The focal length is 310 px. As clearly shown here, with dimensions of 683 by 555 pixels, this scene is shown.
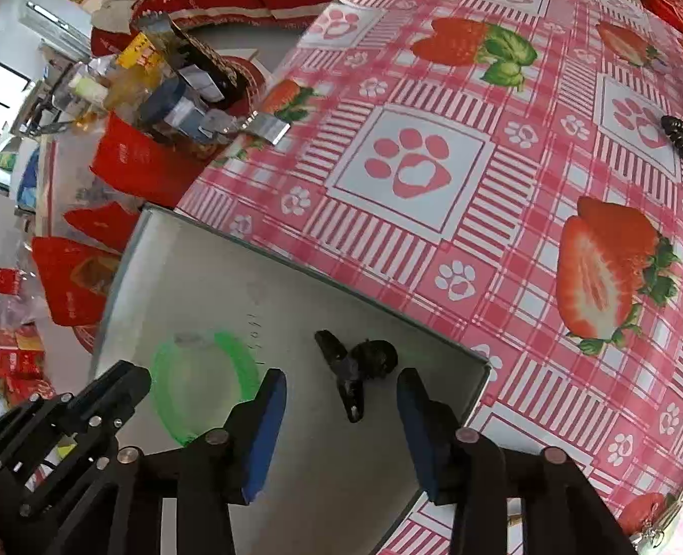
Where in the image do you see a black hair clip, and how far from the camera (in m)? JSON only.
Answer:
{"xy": [356, 364], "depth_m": 0.123}

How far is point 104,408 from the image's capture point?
11.0 cm

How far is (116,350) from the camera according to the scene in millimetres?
176

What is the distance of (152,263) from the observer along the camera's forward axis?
0.187m

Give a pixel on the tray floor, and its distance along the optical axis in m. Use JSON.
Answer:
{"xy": [298, 460], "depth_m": 0.135}

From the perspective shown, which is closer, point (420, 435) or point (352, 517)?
point (420, 435)

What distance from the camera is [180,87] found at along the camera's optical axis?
1.210 feet

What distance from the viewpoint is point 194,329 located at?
0.172m

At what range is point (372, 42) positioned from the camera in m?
0.187

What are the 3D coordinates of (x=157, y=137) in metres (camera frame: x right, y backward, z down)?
(-0.296, -0.401, -0.233)

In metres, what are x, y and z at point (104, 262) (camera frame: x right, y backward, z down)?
(-0.372, -0.383, -0.031)

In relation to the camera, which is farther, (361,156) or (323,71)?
(323,71)

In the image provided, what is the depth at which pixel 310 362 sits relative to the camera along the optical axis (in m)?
0.144

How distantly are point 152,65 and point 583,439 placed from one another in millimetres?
766

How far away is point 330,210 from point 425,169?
2.17 inches

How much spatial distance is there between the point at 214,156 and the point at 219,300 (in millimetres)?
413

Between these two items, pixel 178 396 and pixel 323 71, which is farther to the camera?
pixel 323 71

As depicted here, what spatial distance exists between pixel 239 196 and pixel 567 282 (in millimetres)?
198

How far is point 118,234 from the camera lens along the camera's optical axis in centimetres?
31.7
